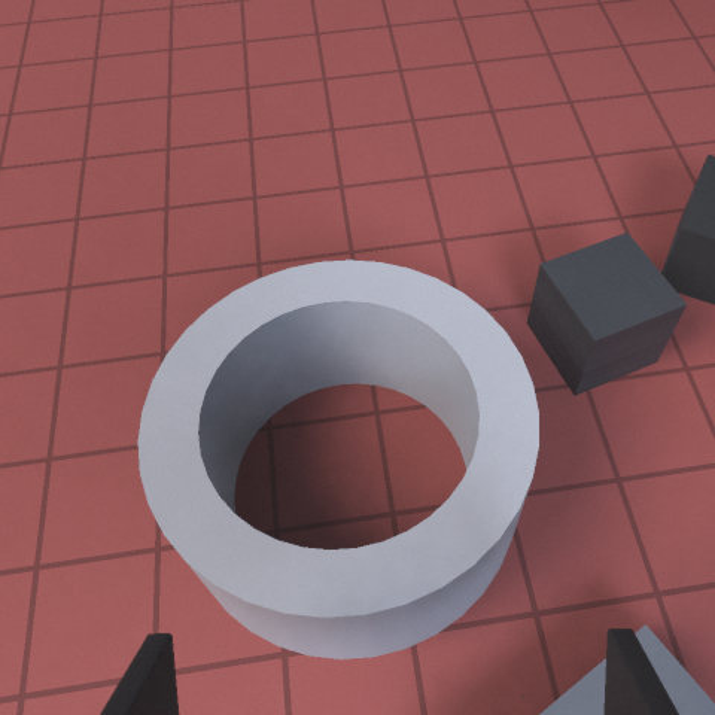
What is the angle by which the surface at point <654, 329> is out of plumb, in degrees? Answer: 0 degrees.
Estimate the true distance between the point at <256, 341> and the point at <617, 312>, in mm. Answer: 113 millimeters.
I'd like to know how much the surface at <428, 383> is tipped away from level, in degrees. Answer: 90 degrees.
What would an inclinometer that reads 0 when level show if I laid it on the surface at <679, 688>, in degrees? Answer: 0 degrees.
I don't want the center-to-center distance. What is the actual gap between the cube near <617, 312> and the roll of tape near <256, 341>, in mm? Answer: 29 millimeters.
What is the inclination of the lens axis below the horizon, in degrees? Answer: 57 degrees.
